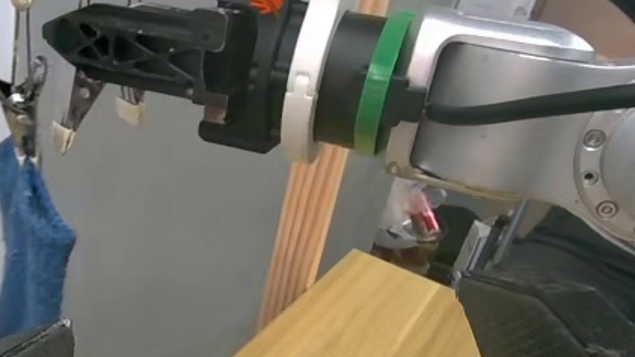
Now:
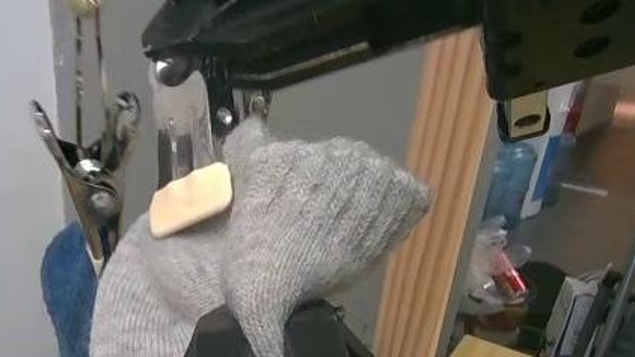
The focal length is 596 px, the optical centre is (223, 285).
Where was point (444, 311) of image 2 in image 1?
[328, 224]
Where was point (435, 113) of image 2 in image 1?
hidden
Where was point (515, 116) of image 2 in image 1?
moved
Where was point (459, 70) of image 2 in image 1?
hidden
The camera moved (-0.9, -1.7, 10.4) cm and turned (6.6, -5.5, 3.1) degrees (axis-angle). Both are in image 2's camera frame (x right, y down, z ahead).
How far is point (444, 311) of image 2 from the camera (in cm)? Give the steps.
Match in image 1: (328, 224)
Lens distortion: small
Corrected for the turn = (328, 224) rotated by (-6.6, 5.5, -3.1) degrees = (386, 285)
Parallax in x = 386 - 444 = -58 px
Pixels from centre = 386 - 223 = 163 px
Depth = (focal length * move right - pixels from centre * move ahead) / parallax = (596 * (-0.9) - 163 * 10.4) / (-58) = (-536.4 - 1695.2) / (-58) = -2231.6 / (-58) = 38.5 cm
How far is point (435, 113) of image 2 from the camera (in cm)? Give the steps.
Match in image 1: hidden, so can't triangulate
Estimated depth ~ 34.5 cm
